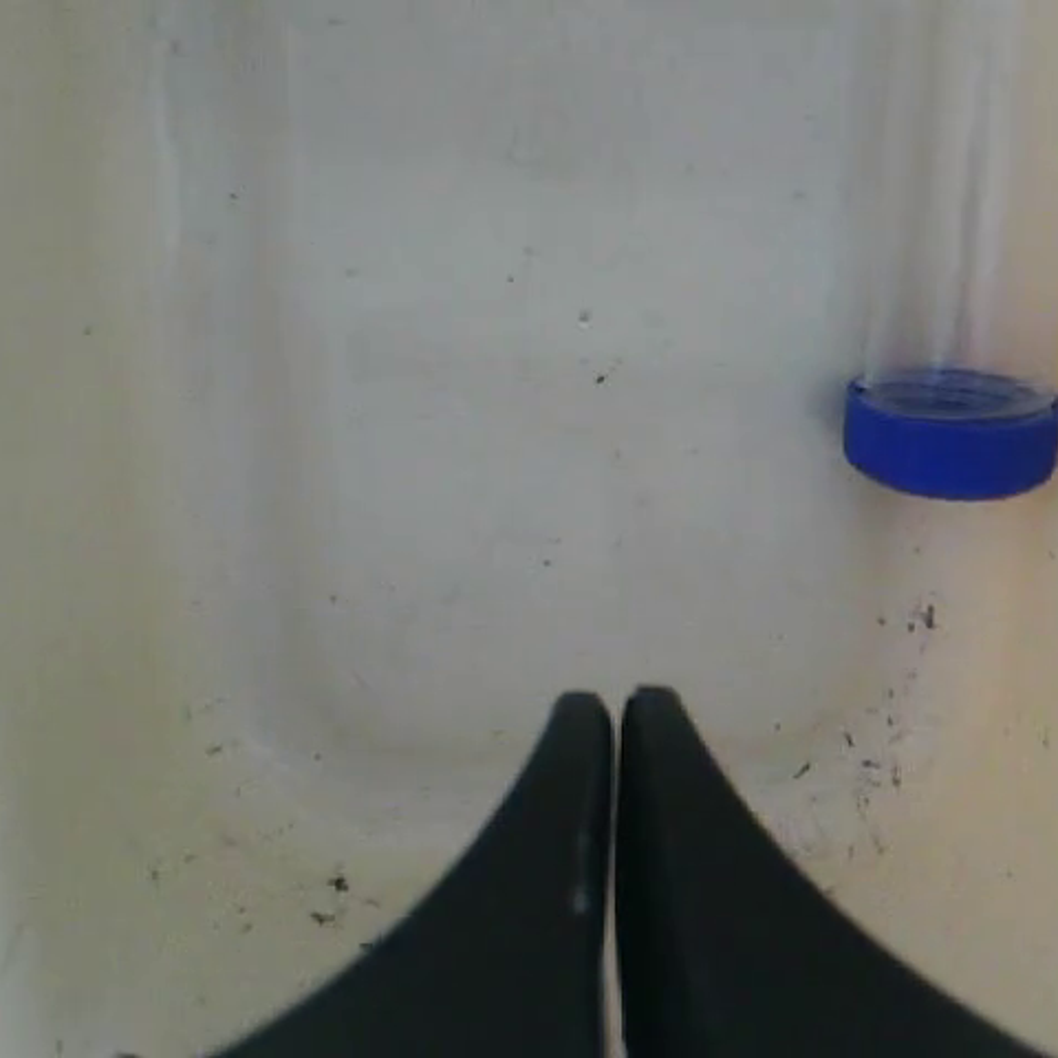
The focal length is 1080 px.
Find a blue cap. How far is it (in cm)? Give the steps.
Location: (929, 430)
Endpoints: (845, 421), (1057, 447)
Span in the image = sqrt((1057 - 845)^2 + (447 - 421)^2) = 214 px
Actual span ≈ 3.3 cm
Distance from the camera = focal length * actual span / span in the image = 1080 * 3.3 / 214 = 16.7 cm
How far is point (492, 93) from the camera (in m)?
0.179
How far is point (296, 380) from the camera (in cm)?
19.1
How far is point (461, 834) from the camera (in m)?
0.219
